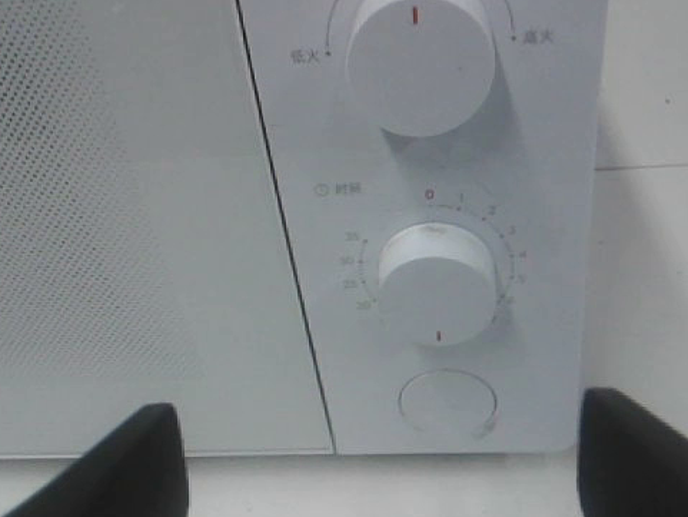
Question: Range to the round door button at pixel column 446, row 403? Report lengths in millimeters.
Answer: Around 262 mm.

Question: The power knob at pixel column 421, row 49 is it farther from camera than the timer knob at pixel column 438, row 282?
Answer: No.

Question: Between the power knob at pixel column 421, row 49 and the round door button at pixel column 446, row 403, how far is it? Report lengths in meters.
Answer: Around 0.140 m.

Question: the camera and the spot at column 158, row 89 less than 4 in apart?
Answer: No.

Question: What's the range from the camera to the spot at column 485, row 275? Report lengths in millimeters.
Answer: Around 210 mm.

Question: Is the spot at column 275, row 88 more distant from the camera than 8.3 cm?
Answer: Yes.

